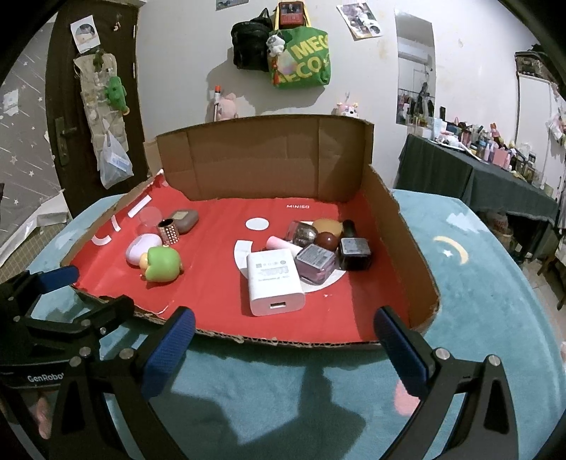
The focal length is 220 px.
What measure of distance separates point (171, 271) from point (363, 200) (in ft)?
0.875

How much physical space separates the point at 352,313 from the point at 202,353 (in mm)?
133

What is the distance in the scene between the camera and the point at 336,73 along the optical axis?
0.958 meters

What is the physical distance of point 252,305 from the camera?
170 mm

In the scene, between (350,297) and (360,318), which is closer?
(360,318)

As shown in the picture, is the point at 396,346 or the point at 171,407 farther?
the point at 171,407

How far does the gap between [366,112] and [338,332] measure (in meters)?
1.377

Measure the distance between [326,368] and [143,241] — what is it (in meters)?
0.247

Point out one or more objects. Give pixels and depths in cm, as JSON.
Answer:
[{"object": "black bottle", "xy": [355, 247], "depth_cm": 21.9}, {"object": "purple bottle", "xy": [315, 262], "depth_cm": 20.4}, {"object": "tan sponge", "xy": [326, 225], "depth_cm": 25.6}]

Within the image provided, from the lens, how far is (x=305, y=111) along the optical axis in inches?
44.70

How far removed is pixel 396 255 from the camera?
0.175 meters

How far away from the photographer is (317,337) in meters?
0.162

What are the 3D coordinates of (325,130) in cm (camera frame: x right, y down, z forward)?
(6.1, -16.6, 27.8)

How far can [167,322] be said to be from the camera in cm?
8.6

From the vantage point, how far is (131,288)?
203mm

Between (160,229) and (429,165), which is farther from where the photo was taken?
(429,165)

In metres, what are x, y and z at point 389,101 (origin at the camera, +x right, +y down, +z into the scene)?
(0.667, -0.904, 1.025)

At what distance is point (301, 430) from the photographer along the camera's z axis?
4.14 inches
